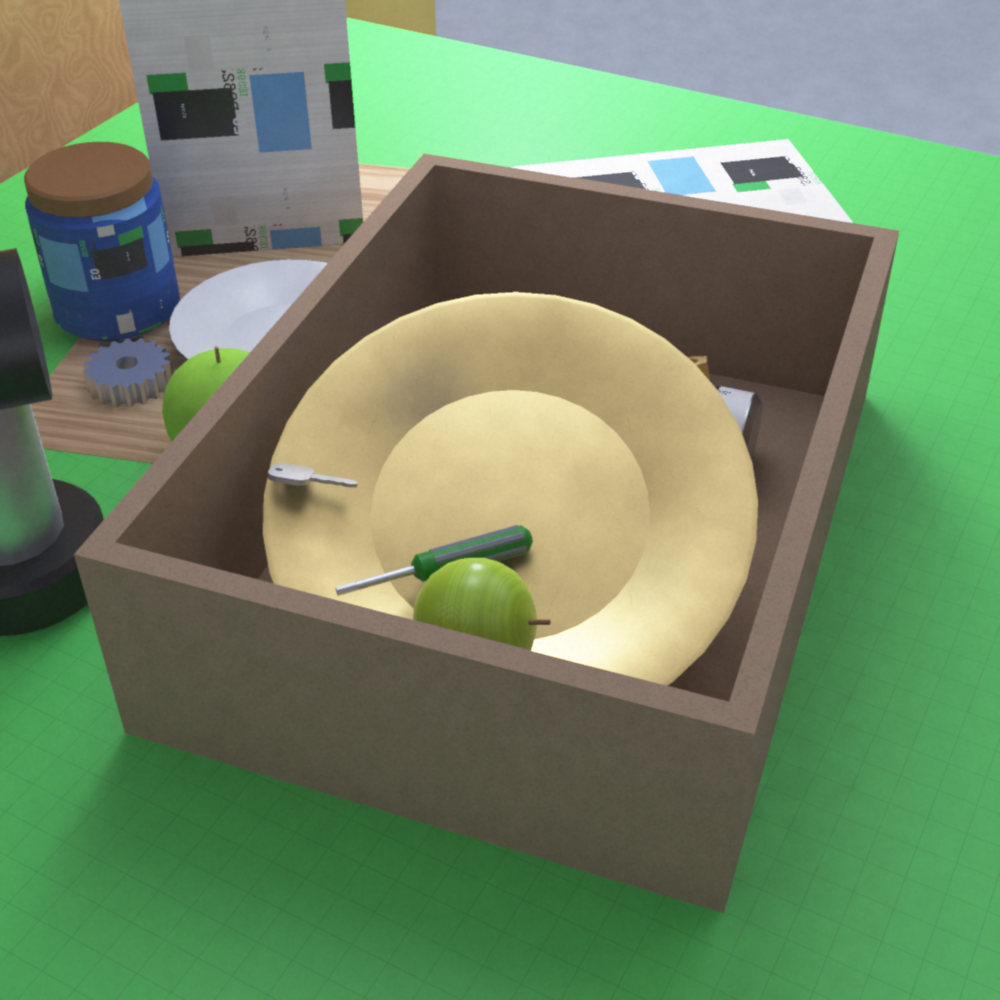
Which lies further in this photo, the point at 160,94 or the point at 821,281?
the point at 160,94

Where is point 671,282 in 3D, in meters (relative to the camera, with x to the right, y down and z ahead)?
(0.108, -0.136, 0.870)

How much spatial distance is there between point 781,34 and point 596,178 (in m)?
2.499

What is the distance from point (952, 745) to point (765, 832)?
110 millimetres

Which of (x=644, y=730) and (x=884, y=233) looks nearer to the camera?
(x=644, y=730)

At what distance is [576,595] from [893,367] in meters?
0.347

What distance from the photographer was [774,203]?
1.078 m

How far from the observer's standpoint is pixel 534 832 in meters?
0.615

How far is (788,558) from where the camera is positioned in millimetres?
598

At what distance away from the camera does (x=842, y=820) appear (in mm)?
640

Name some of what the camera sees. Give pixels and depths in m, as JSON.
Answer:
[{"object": "plate", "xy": [536, 457], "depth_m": 0.716}, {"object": "jar", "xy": [101, 240], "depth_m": 0.887}]

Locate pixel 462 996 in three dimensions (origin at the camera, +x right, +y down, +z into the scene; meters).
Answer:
(-0.016, 0.206, 0.575)

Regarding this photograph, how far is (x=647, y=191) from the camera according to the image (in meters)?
0.848

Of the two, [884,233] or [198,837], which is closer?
[198,837]

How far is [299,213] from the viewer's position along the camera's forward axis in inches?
39.97

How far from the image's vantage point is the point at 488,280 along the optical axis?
91.8cm

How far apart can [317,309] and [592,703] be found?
0.311 meters

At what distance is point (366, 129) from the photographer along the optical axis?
46.59 inches
